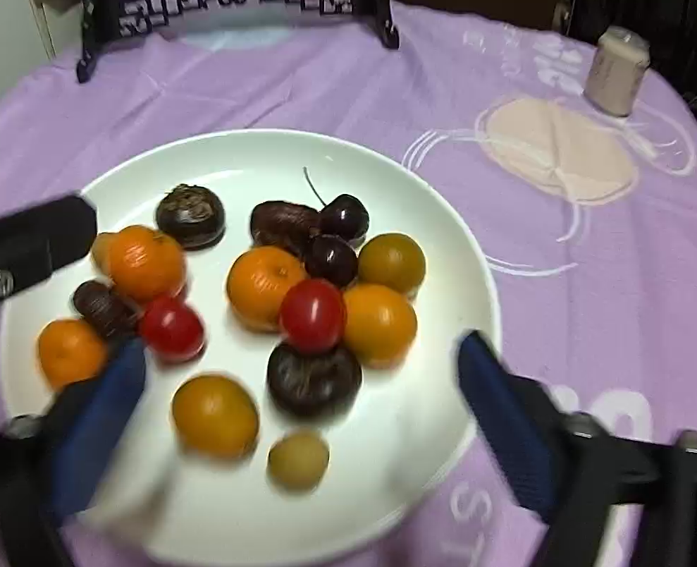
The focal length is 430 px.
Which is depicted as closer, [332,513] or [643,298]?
[332,513]

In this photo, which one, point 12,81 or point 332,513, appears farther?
point 12,81

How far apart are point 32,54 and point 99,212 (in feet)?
4.323

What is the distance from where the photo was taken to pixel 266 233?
219 mm

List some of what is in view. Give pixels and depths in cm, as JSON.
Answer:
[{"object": "red tomato", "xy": [311, 314], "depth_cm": 17.7}, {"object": "oranges", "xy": [266, 288], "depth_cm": 19.6}]

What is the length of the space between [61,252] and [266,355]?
5.25 inches

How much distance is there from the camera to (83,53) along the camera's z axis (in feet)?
1.266

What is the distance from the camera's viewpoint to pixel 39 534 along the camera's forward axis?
4.7 cm

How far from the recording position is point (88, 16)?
0.367m

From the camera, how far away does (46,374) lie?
6.58 inches

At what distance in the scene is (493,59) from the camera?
17.70 inches

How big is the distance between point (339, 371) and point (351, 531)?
0.069 metres

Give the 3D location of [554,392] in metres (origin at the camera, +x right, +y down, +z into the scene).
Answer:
(0.112, 0.062, 0.213)

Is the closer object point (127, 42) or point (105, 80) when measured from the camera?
point (105, 80)

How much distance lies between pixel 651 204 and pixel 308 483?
34.0 centimetres

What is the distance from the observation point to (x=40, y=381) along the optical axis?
0.173 m

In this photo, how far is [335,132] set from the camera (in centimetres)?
33.2

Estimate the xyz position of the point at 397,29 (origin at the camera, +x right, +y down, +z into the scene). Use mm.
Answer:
(63, -290, 439)
